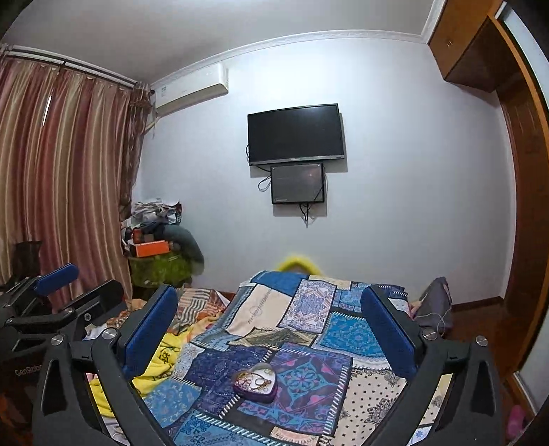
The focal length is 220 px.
Camera-to-spot at pixel (125, 290) range?
(A) 1571 mm
(B) 2688 mm
(C) 918 mm
-> A
Is distance camera to the spot at pixel (269, 109) smaller than 1200 mm?
(A) Yes
(B) No
-> B
Checking: how far is the spot at pixel (195, 330) from the blanket located at (373, 388)?
(A) 1374 mm
(B) 633 mm
-> B
Compute the depth of the spot at pixel (218, 313) in camera coordinates.
(A) 413 mm
(B) 279 mm
(C) 904 mm
(D) 611 mm
-> C
Can you tell if the spot at pixel (345, 114) is closer to the camera than the blanket located at (373, 388)?
(A) Yes
(B) No
-> B
Please give distance of the spot at pixel (125, 290) from the spot at pixel (218, 313).
(A) 1296 mm
(B) 2703 mm
-> A
Find the distance between the spot at pixel (238, 353) and the camera.
(A) 356 mm
(B) 500 mm
-> B
depth of the spot at pixel (195, 330)
(A) 707 mm
(B) 3807 mm
(C) 2172 mm
(D) 1239 mm
-> A
